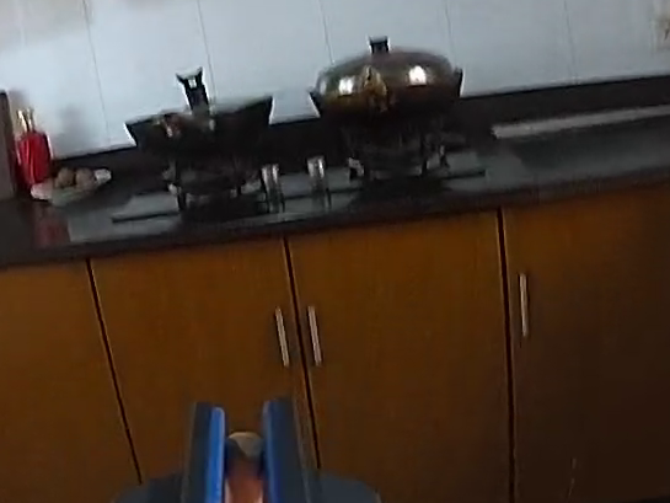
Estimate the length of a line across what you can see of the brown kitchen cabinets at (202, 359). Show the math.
Real size ≈ 31.4 cm
Opposite edges: (115, 372), (277, 348)
Size in the image = √((277 - 115)² + (372 - 348)²) = 164 px
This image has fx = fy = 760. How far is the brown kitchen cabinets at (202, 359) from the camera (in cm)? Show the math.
Depth = focal length · real size / size in the image = 760 · 31.4 / 164 = 145.5 cm
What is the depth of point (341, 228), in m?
1.270
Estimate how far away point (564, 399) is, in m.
1.283
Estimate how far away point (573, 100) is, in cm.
164.3
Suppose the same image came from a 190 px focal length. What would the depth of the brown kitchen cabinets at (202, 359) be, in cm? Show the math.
Depth = focal length · real size / size in the image = 190 · 31.4 / 164 = 36.4 cm
